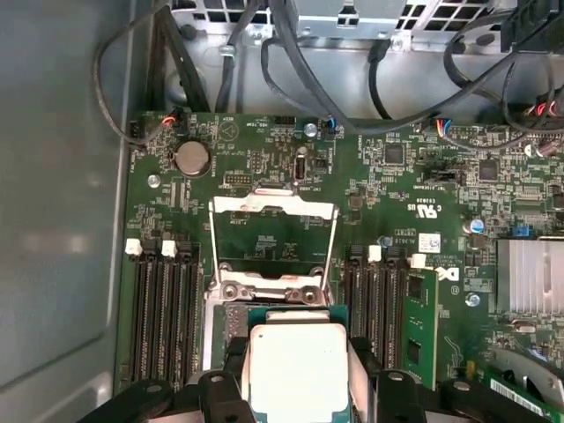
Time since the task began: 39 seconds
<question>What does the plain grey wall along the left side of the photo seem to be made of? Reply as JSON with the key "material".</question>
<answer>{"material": "metal"}</answer>
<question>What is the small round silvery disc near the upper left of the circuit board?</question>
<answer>a coin cell battery</answer>
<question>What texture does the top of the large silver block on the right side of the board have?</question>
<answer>parallel ridges or fins</answer>
<question>The spot at (275, 202) is how far from the camera? Reply in plain English.</question>
<answer>The camera is 21.0 cm from the spot at (275, 202).</answer>
<question>Camera-to-spot at (38, 115) range? Reply in plain English.</question>
<answer>Somewhere near 13.8 cm.</answer>
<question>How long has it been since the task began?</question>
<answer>39 seconds</answer>
